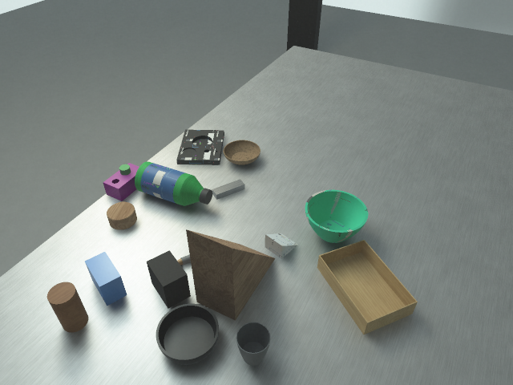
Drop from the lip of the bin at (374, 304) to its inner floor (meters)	0.031
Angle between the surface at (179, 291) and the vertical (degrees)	0
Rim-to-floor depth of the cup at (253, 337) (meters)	0.040
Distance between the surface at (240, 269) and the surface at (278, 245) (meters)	0.149
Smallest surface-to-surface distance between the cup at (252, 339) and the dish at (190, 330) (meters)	0.032
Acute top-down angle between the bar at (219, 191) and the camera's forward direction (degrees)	59
